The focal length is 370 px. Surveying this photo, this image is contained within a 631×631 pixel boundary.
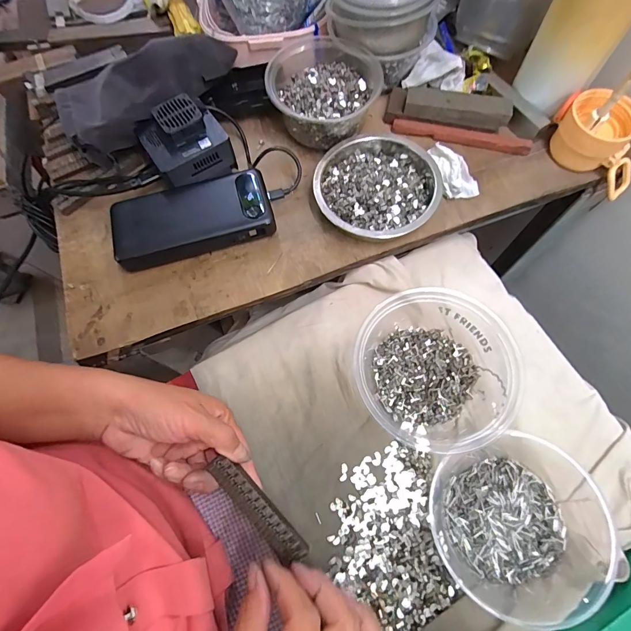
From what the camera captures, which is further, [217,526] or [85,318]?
[85,318]

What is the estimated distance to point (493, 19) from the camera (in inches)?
15.92

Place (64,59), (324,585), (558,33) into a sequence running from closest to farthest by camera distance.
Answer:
(324,585), (558,33), (64,59)

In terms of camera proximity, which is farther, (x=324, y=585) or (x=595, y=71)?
(x=595, y=71)

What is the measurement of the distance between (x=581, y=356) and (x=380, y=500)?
43.0 cm

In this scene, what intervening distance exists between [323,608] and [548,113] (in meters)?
0.493

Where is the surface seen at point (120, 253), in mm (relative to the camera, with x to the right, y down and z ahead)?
(-185, -59, 354)

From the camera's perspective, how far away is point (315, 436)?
33.4 centimetres

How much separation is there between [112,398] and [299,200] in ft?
0.847

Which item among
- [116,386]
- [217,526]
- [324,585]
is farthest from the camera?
[217,526]

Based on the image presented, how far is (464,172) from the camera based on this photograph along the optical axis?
1.257 ft

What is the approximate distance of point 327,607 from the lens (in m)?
0.225

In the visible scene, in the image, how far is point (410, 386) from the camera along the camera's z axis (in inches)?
13.47

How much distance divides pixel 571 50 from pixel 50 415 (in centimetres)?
54.4

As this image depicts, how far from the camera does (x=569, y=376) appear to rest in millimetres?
359

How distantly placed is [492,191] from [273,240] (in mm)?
236

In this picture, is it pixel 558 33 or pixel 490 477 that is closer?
pixel 490 477

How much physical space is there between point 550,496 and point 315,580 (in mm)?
201

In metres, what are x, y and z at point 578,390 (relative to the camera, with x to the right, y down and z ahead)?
(0.249, 0.071, 0.353)

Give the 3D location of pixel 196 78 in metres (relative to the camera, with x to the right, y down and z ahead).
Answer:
(-0.128, -0.255, 0.400)

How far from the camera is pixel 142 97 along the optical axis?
14.84 inches

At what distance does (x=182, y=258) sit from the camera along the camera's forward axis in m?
0.373

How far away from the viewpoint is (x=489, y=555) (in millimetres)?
285
